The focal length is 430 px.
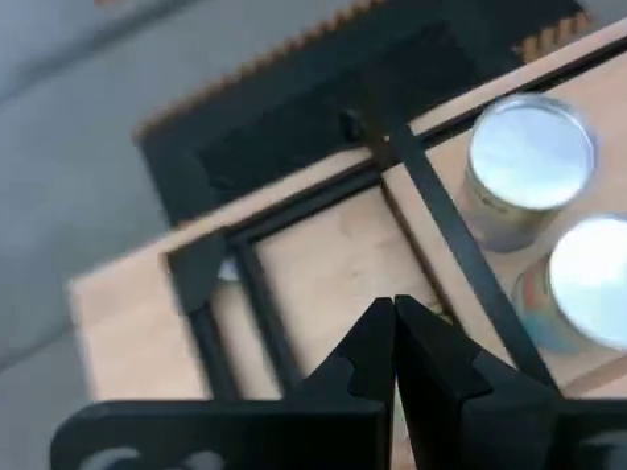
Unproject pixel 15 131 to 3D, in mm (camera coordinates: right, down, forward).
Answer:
(-1032, -359, 1576)

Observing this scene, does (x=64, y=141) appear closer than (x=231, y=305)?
No

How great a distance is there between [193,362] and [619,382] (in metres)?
0.34

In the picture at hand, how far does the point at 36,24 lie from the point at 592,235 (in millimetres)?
2072

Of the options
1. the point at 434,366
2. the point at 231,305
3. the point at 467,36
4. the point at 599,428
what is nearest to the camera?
the point at 599,428

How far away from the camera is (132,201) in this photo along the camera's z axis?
1.38 m

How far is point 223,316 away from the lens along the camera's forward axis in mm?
382

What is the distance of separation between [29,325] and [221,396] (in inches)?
49.52

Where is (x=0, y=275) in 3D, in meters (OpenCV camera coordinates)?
(-0.972, 0.127, 1.412)

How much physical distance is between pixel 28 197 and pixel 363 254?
4.860 ft

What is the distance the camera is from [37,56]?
1.66 meters

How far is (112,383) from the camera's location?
1.278ft

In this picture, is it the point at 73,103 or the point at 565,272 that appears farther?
the point at 73,103

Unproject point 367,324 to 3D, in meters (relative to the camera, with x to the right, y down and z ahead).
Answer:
(0.011, 0.018, 0.086)

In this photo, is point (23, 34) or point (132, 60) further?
point (23, 34)

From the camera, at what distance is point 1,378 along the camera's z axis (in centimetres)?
130.5

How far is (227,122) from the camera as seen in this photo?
78.4cm

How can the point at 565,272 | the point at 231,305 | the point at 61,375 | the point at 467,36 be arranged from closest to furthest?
1. the point at 565,272
2. the point at 231,305
3. the point at 467,36
4. the point at 61,375

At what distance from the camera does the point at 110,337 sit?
1.320ft

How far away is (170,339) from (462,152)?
29.6 cm

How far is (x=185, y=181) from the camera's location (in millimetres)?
775

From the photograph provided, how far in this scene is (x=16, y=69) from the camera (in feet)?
5.45

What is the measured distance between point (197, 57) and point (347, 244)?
1336mm
